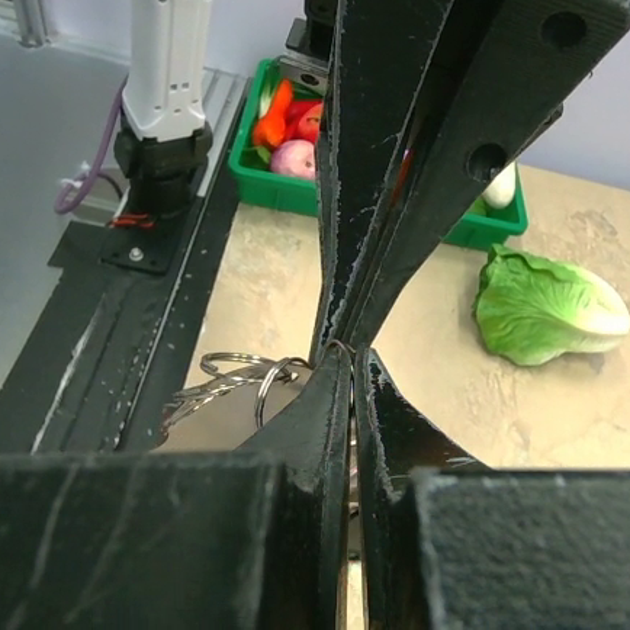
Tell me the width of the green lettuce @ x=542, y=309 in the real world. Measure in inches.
4.7 inches
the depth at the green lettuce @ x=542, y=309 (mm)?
614 millimetres
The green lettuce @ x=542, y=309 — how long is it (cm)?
16.7 centimetres
